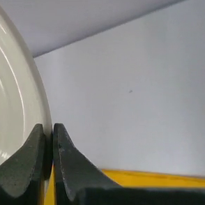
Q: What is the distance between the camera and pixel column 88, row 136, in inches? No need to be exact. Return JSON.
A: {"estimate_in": 21}
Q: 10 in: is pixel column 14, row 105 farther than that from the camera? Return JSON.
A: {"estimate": false}
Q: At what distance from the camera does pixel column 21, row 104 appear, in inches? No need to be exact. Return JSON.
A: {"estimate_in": 6}
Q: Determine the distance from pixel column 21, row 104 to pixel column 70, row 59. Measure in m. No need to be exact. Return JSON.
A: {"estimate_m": 0.42}
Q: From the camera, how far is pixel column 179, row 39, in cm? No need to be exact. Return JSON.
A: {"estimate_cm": 40}
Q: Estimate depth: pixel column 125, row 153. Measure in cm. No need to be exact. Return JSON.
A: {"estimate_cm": 47}
